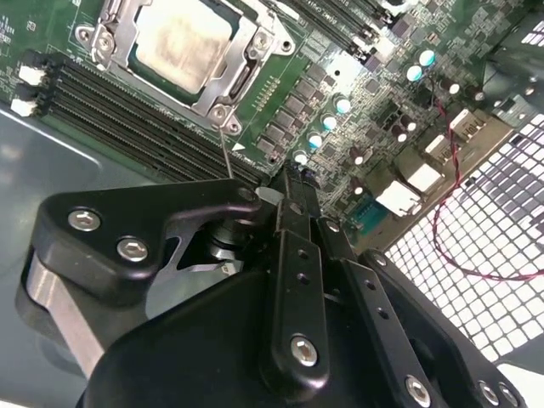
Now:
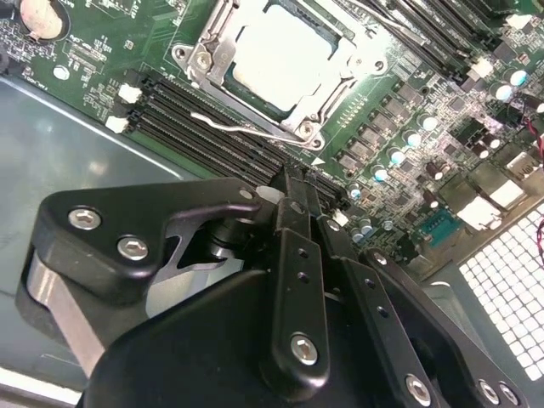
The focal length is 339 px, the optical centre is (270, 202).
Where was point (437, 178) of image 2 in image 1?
[357, 162]
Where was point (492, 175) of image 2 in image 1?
[415, 160]
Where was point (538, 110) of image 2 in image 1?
[451, 92]
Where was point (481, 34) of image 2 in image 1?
[381, 12]
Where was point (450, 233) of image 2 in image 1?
[379, 220]
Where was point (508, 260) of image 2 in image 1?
[423, 245]
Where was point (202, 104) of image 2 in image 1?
[112, 88]
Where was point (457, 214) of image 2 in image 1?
[377, 200]
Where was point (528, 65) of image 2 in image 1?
[439, 46]
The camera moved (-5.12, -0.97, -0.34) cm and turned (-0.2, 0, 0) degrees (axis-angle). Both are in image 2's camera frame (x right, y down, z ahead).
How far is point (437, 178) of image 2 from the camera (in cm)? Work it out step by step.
In image 1: (357, 162)
Lens distortion: small
Corrected for the turn = (357, 162) rotated by (0.2, 0, 0) degrees = (357, 161)
Parallax in x = 357 - 437 = -80 px
Pixels from centre = 357 - 270 = 87 px
Depth = (focal length · move right - pixels from centre · move ahead) / parallax = (339 · (-5.12) - 87 · (-0.34)) / (-80) = (-1735.68 - (-29.58)) / (-80) = -1706.1 / (-80) = 21.3 cm
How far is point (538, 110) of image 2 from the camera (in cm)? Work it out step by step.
In image 1: (451, 92)
Lens distortion: small
Corrected for the turn = (451, 92) rotated by (0.2, 0, 0) degrees = (451, 91)
Parallax in x = 451 - 538 = -87 px
Pixels from centre = 451 - 270 = 181 px
Depth = (focal length · move right - pixels from centre · move ahead) / parallax = (339 · (-5.12) - 181 · (-0.34)) / (-87) = (-1735.68 - (-61.54)) / (-87) = -1674.14 / (-87) = 19.2 cm
